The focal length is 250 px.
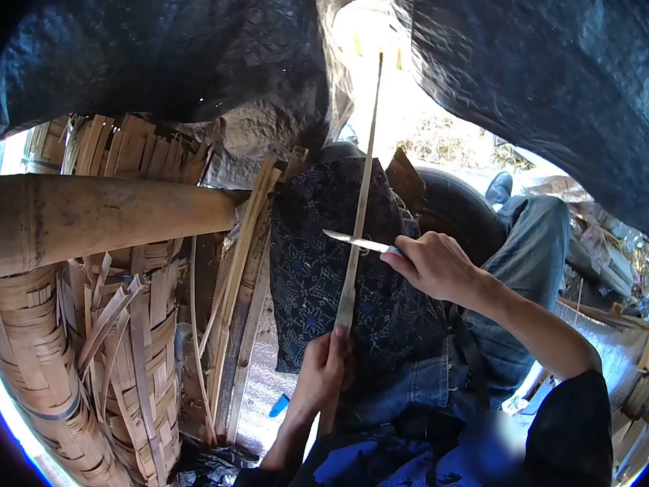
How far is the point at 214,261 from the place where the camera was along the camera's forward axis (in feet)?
1.819

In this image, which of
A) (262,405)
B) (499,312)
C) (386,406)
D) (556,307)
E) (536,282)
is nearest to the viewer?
(499,312)

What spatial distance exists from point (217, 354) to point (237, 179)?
51.3 centimetres

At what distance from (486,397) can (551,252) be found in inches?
10.72

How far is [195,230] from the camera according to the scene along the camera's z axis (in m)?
0.342

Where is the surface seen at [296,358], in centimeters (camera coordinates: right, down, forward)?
(-4.5, 17.4, 34.9)

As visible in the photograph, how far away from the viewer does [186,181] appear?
400 millimetres

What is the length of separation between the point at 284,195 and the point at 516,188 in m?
1.137

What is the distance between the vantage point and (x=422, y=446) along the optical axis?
213 millimetres

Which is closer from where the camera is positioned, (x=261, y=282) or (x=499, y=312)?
(x=499, y=312)

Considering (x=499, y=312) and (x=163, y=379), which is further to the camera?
(x=163, y=379)

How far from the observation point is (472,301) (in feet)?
0.856

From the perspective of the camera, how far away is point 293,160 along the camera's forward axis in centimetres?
44.3

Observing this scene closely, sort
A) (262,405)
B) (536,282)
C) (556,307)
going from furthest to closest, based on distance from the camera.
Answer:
(262,405) → (556,307) → (536,282)

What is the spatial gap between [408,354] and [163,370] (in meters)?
0.515

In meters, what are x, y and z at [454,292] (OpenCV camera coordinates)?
(0.159, 0.062, 0.273)

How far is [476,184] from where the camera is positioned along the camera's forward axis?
2.974 ft

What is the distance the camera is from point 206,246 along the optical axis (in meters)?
0.556

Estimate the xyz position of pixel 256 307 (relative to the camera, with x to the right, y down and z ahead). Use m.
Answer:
(-0.141, 0.133, 0.494)

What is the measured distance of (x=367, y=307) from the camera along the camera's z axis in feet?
1.058

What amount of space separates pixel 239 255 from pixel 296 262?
17.8cm

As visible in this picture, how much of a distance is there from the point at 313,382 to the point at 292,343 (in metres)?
0.096

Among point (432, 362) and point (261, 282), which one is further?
point (261, 282)
